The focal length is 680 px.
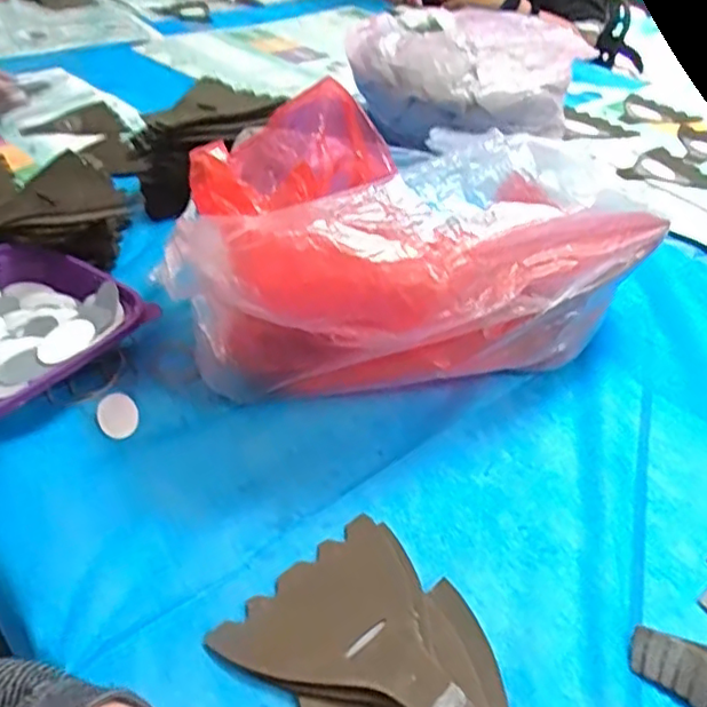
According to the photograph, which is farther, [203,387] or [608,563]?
[203,387]

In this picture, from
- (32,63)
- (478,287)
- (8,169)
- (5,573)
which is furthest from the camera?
(32,63)

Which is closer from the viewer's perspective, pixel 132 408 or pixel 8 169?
pixel 132 408

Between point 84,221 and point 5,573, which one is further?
point 84,221

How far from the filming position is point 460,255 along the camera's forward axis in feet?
1.535

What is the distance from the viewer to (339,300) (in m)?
0.438

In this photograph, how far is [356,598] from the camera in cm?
40.0

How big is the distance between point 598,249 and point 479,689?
0.335 m

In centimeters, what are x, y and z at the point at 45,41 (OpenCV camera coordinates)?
(-62.5, -63.2, 137.3)

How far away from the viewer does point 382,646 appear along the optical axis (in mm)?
374

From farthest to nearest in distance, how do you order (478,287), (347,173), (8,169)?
(8,169) → (347,173) → (478,287)

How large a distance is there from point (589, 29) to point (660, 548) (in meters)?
1.528

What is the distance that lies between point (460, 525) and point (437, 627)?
0.081 meters

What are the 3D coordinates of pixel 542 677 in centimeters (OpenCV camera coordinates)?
(10.5, 18.1, 37.7)

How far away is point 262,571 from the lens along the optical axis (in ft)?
1.386

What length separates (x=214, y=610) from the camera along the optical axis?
0.401 meters

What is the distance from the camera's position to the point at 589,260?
52.9 cm

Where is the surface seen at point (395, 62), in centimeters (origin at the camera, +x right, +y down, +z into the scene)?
(5.5, -38.5, 89.4)

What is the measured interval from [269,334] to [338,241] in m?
0.103

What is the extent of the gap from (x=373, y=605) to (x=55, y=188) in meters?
0.501

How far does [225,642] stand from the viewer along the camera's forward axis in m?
0.385

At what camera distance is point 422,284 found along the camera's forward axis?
456 mm

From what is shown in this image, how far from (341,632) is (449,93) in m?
0.683
